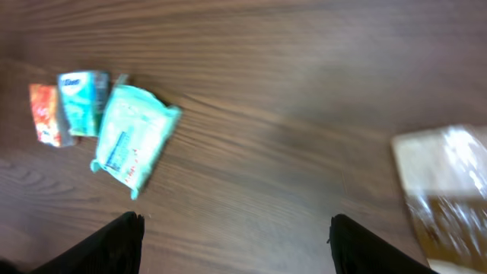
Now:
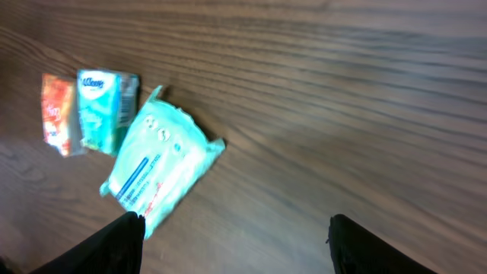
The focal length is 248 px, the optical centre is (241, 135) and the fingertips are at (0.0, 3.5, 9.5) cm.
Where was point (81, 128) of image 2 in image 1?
[67, 119]
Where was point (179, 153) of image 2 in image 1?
[147, 122]
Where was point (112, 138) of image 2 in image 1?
[94, 123]
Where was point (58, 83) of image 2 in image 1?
[43, 88]
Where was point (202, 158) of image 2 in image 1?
[164, 123]
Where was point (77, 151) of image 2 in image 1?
[67, 142]
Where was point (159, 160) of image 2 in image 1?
[132, 131]
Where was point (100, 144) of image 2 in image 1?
[84, 129]
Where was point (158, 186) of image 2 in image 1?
[136, 152]
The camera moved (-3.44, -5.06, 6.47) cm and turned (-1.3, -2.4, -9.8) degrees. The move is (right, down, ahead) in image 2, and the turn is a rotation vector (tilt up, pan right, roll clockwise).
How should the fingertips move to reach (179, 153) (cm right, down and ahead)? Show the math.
In image 1: (147, 122)
Lens distortion: small
Corrected for the turn = (147, 122) rotated by (1.3, 2.4, 9.8) degrees = (162, 102)
Shift in y = 102 - 153 = -51 px
Pixels from centre = 102 - 135 = -33 px
Depth = (focal length * move down - pixels from centre * move ahead) / shift = (248 * (-5.06) - (-33) * 6.47) / (-51) = (-1254.88 - (-213.51)) / (-51) = -1041.37 / (-51) = 20.4 cm
Right of the camera = (x - centre x) * depth / focal length = (179 - 241) * 20.4 / 248 = -5.1 cm
Down from the camera = (y - centre y) * depth / focal length = (153 - 135) * 20.4 / 248 = 1.5 cm
From the fingertips = (right, down, depth) - fingertips = (-5.1, 1.5, 20.4) - (0.0, 3.5, 9.5) = (-5.1, -2.0, 10.9) cm
Between the fingers? no
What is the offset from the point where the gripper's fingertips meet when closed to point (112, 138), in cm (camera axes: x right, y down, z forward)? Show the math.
In image 1: (94, 123)
Lens distortion: small
Corrected for the turn = (94, 123) rotated by (1.3, 2.4, 9.8) degrees = (112, 94)
Shift in y = 94 - 138 = -44 px
Pixels from centre = 94 - 135 = -41 px
Depth = (focal length * move down - pixels from centre * move ahead) / shift = (248 * (-5.06) - (-41) * 6.47) / (-44) = (-1254.88 - (-265.27)) / (-44) = -989.61 / (-44) = 22.5 cm
Right of the camera = (x - centre x) * depth / focal length = (112 - 241) * 22.5 / 248 = -11.7 cm
Down from the camera = (y - centre y) * depth / focal length = (138 - 135) * 22.5 / 248 = 0.3 cm
From the fingertips = (right, down, depth) - fingertips = (-11.7, 0.3, 22.5) - (0.0, 3.5, 9.5) = (-11.7, -3.2, 13.0) cm
Between the fingers? no
